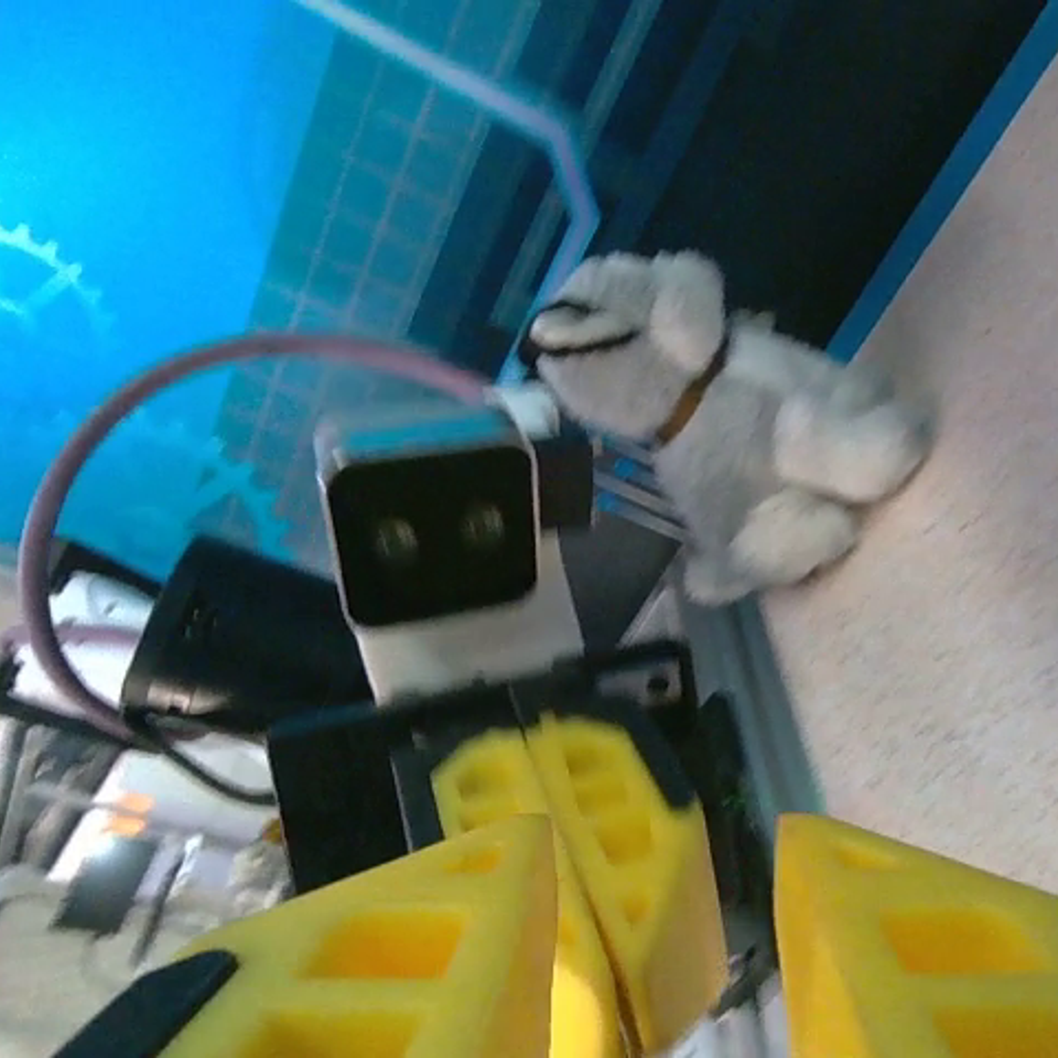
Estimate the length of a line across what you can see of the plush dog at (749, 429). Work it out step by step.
Real span ≈ 21.7 cm
Endpoints: (628, 256), (838, 557)
Span in the image = √((838 - 628)² + (557 - 256)²) = 367 px
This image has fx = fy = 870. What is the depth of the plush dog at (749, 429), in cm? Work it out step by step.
Distance = focal length · real span / span in the image = 870 · 21.7 / 367 = 51.4 cm
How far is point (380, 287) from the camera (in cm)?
64.9
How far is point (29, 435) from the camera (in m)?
0.692
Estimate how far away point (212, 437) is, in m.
0.703
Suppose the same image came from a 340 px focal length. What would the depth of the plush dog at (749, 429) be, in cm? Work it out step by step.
Distance = focal length · real span / span in the image = 340 · 21.7 / 367 = 20.1 cm
